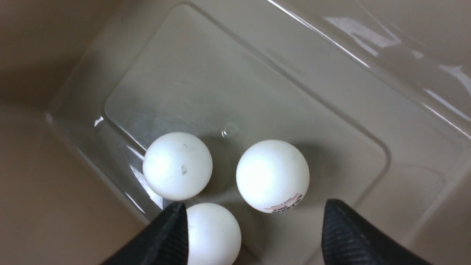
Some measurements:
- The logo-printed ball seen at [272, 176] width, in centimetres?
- 4 cm.
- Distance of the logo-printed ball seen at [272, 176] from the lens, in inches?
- 7 in.
